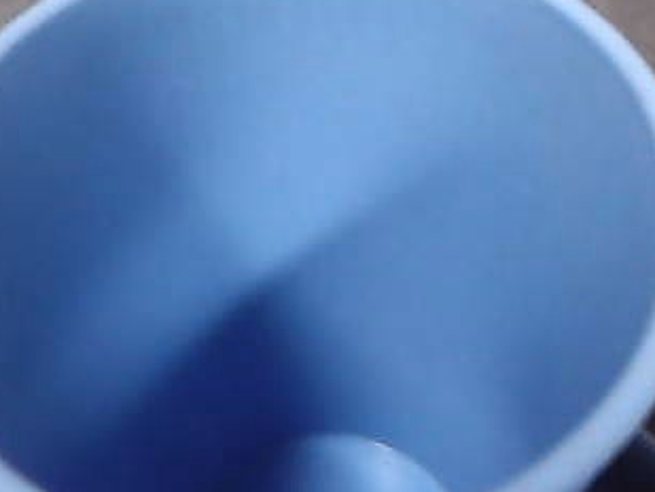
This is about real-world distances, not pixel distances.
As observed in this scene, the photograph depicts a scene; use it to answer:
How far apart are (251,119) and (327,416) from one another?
6.4 cm

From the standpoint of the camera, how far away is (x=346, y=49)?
0.12 metres

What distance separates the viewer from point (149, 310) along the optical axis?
0.13 m

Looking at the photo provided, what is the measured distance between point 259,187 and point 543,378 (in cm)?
4.6

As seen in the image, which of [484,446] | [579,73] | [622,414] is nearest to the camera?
[622,414]

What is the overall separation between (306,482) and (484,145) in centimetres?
7.6

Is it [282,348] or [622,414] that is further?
[282,348]

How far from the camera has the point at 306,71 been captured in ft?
0.39

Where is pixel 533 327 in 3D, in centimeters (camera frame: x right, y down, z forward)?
(2.6, 1.0, 12.0)

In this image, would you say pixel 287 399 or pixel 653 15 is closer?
pixel 287 399

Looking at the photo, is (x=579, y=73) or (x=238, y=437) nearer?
(x=579, y=73)

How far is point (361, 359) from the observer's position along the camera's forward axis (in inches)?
6.15

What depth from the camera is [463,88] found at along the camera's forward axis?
11.3cm

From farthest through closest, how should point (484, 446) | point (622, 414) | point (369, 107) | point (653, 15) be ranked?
point (653, 15)
point (484, 446)
point (369, 107)
point (622, 414)

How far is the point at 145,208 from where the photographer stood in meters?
0.12

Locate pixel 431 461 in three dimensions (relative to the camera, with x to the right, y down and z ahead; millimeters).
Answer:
(17, 36, 162)

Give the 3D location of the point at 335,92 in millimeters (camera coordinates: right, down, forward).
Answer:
(1, -20, 122)

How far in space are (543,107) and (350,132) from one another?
30mm

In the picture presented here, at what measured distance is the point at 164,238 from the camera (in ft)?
0.42

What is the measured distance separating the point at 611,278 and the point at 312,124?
4.6 centimetres

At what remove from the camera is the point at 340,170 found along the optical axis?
0.431 ft

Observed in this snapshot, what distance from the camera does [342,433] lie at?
0.17 metres

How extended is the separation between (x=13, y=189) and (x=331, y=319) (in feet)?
0.21
